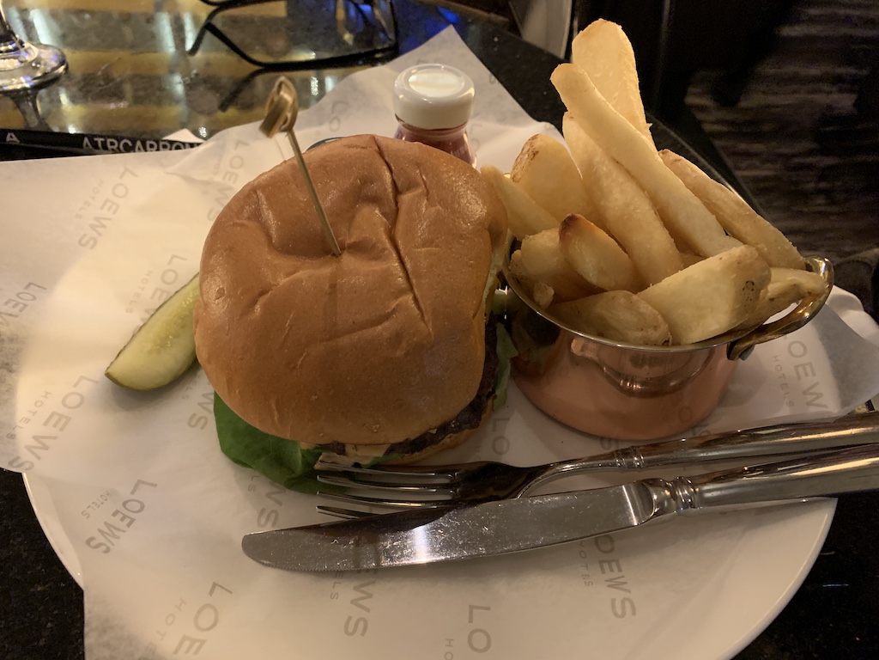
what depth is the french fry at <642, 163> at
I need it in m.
Approx. 0.252 meters
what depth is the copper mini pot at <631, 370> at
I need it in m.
Approx. 0.269 meters
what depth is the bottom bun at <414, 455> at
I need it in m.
Approx. 0.283 meters
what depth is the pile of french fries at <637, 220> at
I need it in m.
Approx. 0.250 meters
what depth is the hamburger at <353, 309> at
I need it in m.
Approx. 0.246 meters
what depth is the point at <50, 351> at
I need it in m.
Approx. 0.305 meters
